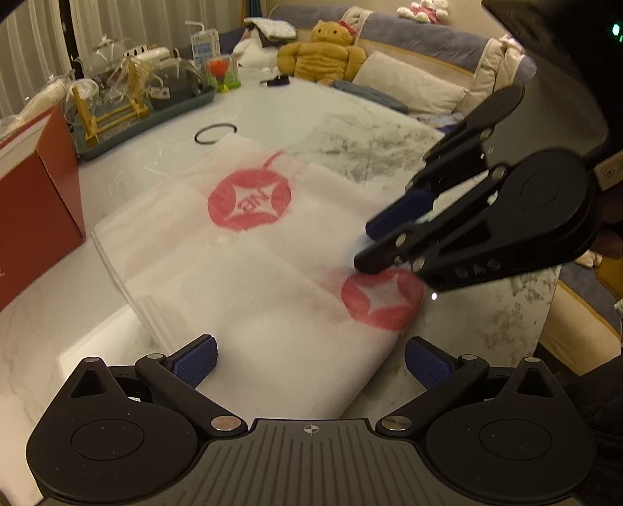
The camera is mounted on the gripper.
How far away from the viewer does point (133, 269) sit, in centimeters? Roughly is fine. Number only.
19
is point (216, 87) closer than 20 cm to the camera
no
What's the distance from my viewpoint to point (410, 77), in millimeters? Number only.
996
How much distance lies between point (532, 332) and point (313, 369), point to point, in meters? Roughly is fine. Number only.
0.16
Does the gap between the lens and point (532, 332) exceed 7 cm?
yes
